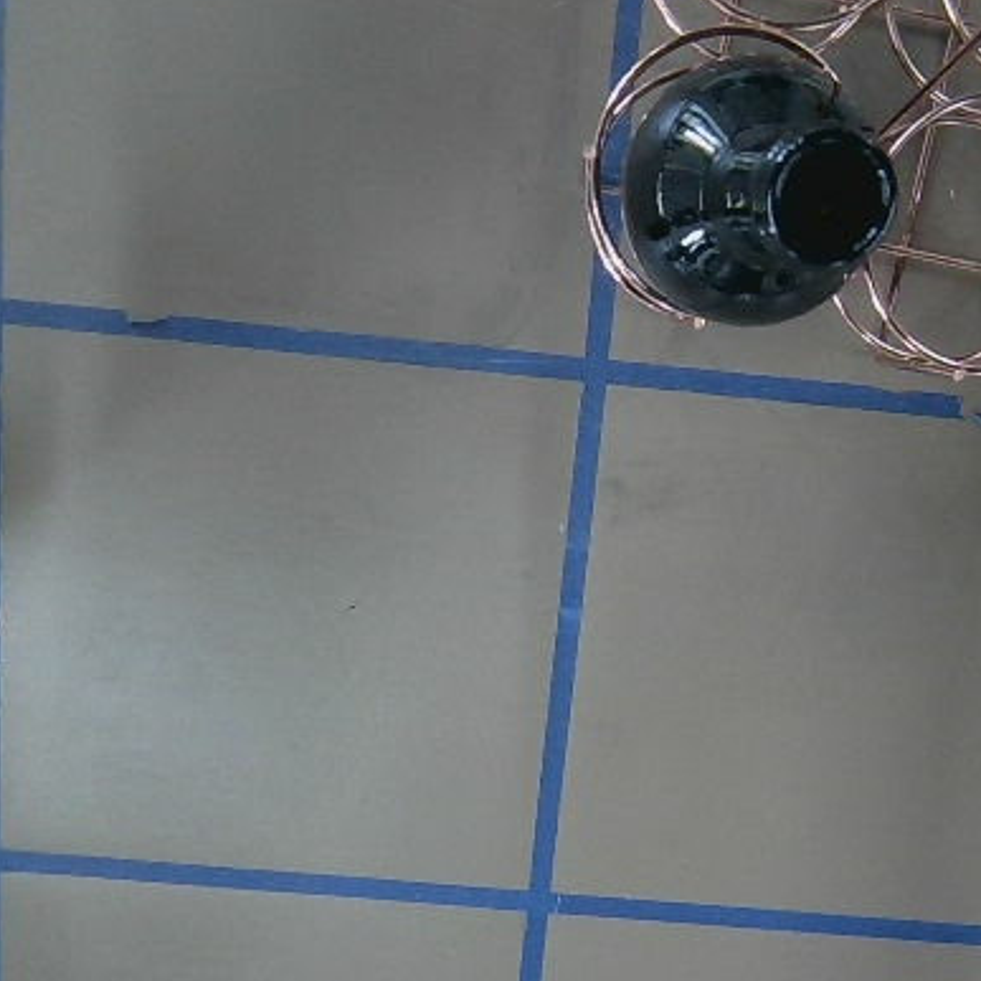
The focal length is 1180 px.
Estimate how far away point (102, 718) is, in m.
0.510
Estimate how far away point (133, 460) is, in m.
0.487
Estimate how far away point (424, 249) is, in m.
0.472
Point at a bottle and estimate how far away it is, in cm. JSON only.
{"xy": [759, 188], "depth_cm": 23.5}
